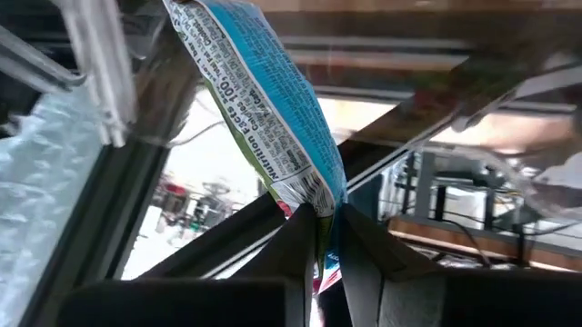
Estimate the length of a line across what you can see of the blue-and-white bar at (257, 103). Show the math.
True size ≈ 3.1 cm
Edges: (225, 121), (304, 78)
Apparent size = √((304 − 225)² + (121 − 78)²) = 90 px
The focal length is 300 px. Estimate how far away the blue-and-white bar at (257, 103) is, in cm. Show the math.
Depth = focal length × true size ÷ apparent size = 300 × 3.1 ÷ 90 = 10.3 cm
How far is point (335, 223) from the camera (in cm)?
9.5
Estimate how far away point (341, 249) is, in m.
0.089
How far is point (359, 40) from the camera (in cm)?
19.9
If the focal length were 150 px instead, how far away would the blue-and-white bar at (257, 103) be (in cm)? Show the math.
Depth = focal length × true size ÷ apparent size = 150 × 3.1 ÷ 90 = 5.2 cm
